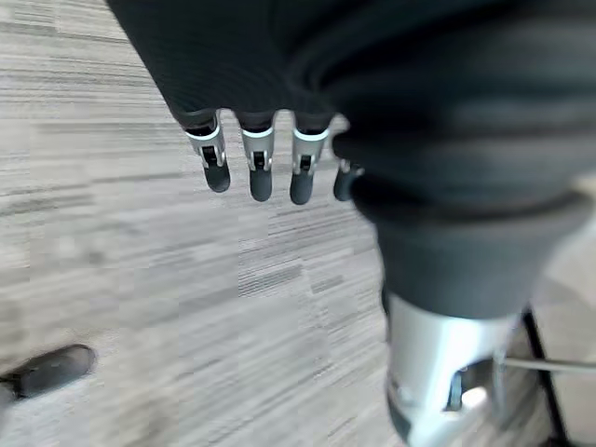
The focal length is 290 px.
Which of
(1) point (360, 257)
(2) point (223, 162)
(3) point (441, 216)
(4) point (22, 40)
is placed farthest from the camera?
(1) point (360, 257)

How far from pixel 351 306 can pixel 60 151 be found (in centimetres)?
69.6

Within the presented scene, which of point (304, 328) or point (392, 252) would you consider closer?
point (392, 252)

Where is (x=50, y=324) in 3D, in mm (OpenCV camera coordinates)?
(-407, 135, 466)

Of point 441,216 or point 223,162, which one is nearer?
point 441,216

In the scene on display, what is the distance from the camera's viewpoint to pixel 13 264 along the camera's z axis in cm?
45.5

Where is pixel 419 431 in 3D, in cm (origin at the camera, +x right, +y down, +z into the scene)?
(3.5, 5.9, 9.0)

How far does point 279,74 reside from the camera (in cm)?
6.4

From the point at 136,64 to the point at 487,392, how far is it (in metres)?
0.761

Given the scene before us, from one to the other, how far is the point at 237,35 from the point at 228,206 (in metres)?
0.612

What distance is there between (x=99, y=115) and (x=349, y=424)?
0.862 m

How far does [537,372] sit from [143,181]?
5.188 feet

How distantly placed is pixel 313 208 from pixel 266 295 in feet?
0.849

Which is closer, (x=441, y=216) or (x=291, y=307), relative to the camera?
(x=441, y=216)

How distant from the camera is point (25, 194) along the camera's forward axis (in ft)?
1.561

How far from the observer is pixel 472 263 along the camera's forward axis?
0.172 ft

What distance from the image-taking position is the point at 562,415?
121.6 cm

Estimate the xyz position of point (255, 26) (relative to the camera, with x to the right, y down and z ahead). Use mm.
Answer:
(-8, -37, 51)

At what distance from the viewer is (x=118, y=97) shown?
56.8 cm

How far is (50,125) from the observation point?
19.95 inches

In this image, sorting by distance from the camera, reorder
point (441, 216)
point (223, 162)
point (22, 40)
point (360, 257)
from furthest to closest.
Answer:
point (360, 257) > point (22, 40) > point (223, 162) > point (441, 216)

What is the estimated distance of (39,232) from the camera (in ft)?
1.567

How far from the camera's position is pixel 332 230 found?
78.3cm
